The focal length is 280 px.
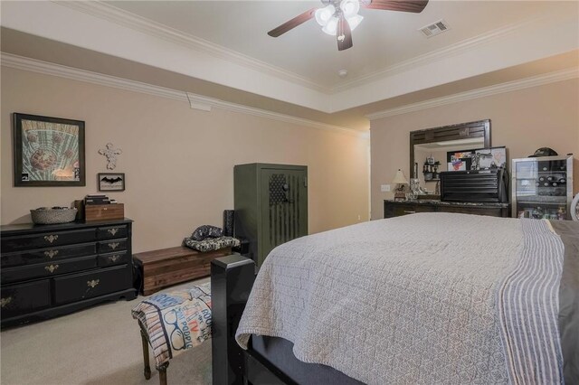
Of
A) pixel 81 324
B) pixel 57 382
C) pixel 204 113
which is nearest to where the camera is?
pixel 57 382

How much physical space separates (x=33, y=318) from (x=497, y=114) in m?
5.40

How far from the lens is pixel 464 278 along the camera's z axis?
771mm

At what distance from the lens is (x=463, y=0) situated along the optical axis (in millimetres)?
2426

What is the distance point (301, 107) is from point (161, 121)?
6.66 feet

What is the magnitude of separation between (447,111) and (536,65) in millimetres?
1133

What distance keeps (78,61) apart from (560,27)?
186 inches

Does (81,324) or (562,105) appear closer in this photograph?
(81,324)

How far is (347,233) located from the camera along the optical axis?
1.41 meters

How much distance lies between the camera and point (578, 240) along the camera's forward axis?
3.87 ft

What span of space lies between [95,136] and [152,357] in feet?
7.86

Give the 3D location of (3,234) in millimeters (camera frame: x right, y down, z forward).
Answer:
(-2271, 334, 2184)

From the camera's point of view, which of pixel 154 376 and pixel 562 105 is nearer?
pixel 154 376

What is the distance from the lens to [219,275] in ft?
4.37

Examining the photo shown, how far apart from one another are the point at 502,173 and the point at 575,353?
3.43m

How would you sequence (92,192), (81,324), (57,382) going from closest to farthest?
1. (57,382)
2. (81,324)
3. (92,192)

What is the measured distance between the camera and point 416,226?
165 centimetres

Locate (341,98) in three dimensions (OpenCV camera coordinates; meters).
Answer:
(0.85, -1.53, 4.49)

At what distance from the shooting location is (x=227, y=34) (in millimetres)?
2932

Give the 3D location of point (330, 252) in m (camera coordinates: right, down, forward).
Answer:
(0.16, 0.23, 1.07)

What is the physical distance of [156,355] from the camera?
55.1 inches

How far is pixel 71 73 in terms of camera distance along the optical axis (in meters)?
2.85

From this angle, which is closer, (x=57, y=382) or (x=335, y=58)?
(x=57, y=382)
